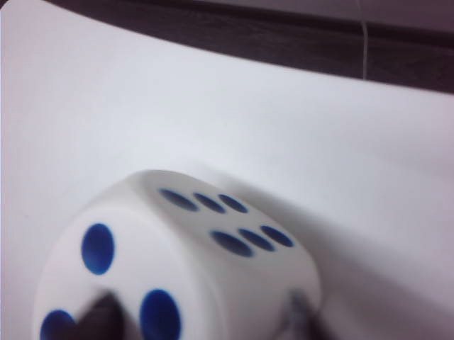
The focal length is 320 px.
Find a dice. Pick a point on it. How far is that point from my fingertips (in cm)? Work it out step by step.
Where the fingertips would meet: pixel (200, 294), depth ≈ 9.6 cm
Dice: pixel (177, 262), depth ≈ 8.8 cm
Forward = object depth - fingertip depth = 8.8 - 9.6 = -0.8 cm
Right of the fingertips ≈ -0.6 cm
Down from the fingertips ≈ -1.2 cm
Distance = sqrt(forward^2 + right^2 + down^2) = sqrt((-0.8)^2 + (-0.6)^2 + (-1.2)^2) = 1.6 cm
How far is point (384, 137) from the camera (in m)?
0.150
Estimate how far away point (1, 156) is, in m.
0.315
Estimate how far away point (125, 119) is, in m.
0.238
